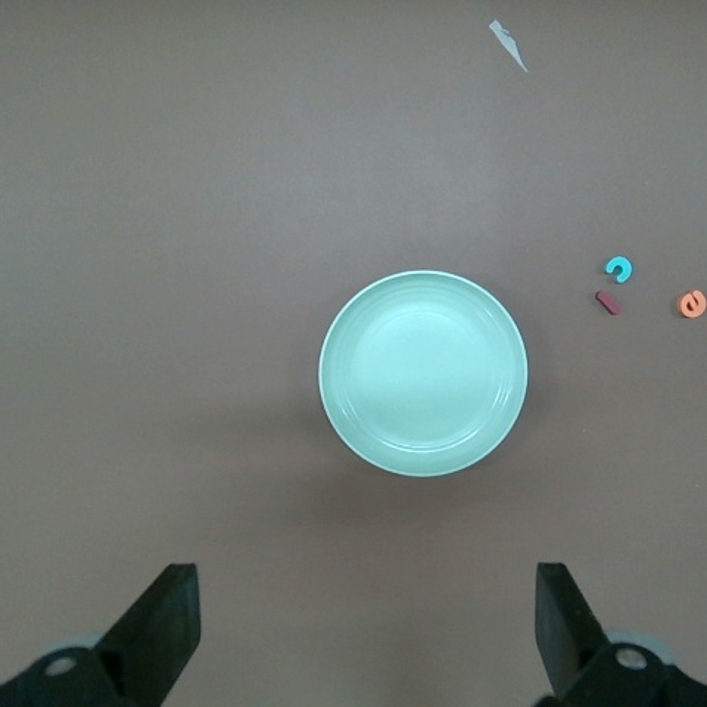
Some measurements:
Q1. How much should the end effector move right or left, up or down, and forward or back to get to the pale mint-green plate at [421, 361]?
A1. right 0.026 metres, up 0.026 metres and forward 0.397 metres

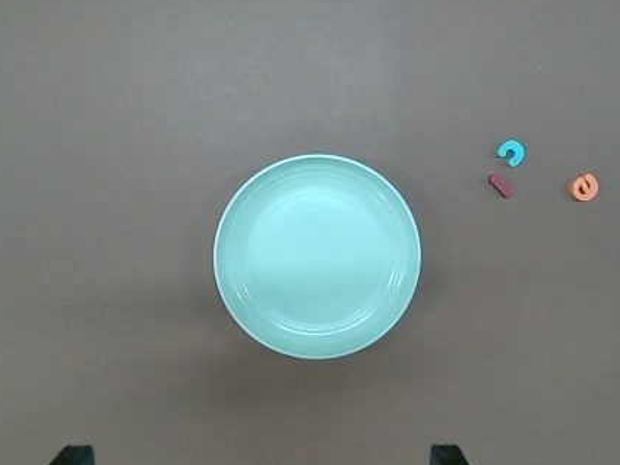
Q2. How much should the end effector move right or left, up or down, and forward or back to get to the pale mint-green plate at [316, 243]?
A2. right 0.026 metres, up 0.027 metres and forward 0.397 metres

